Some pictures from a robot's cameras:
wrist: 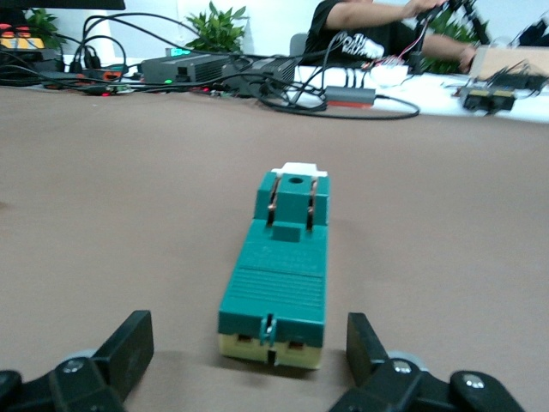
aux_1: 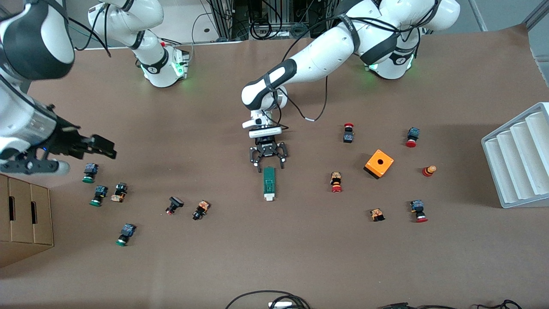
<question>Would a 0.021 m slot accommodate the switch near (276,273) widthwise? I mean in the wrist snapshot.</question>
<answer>No.</answer>
